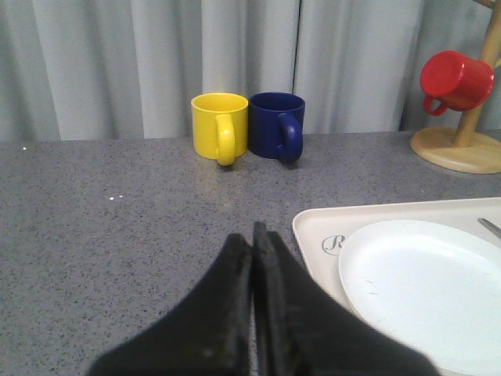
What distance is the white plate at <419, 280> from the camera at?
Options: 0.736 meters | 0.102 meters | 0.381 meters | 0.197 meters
0.381 meters
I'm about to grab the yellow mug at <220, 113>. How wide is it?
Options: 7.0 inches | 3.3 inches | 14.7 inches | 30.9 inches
3.3 inches
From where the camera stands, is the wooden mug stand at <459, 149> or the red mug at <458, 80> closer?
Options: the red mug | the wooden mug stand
the red mug
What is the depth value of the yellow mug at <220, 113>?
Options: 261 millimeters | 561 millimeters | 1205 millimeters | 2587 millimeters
561 millimeters
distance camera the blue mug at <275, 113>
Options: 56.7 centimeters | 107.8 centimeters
56.7 centimeters
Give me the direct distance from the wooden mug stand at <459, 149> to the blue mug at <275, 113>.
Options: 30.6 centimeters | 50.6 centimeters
30.6 centimeters
